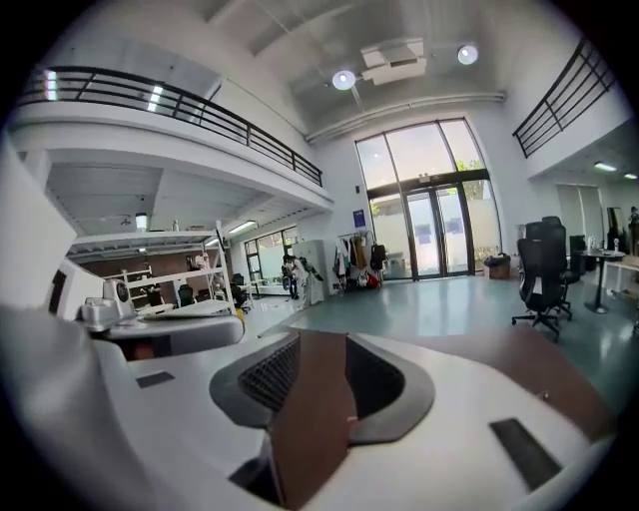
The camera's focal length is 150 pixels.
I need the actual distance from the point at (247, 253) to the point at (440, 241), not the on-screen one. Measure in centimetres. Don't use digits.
six hundred eighty-nine centimetres

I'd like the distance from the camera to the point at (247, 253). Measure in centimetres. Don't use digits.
six hundred nine centimetres

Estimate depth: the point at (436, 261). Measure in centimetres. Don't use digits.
three hundred forty-four centimetres

